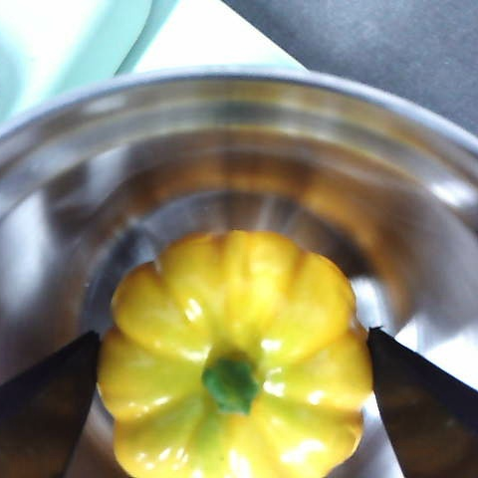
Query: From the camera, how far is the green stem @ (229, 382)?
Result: 9.6 centimetres.
